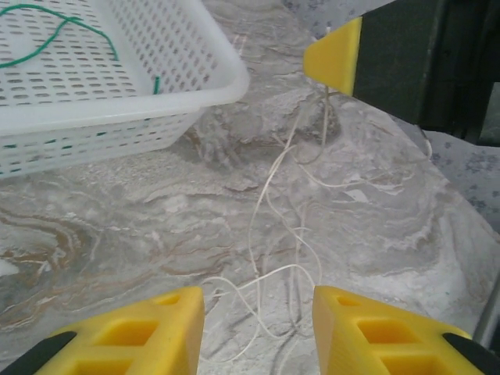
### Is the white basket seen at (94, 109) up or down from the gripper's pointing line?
Up

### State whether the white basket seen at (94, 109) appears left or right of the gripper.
Left

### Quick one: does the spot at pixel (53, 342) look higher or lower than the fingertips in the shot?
Lower

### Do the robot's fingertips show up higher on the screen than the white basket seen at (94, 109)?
No

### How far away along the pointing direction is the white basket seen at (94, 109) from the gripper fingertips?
9.8 cm

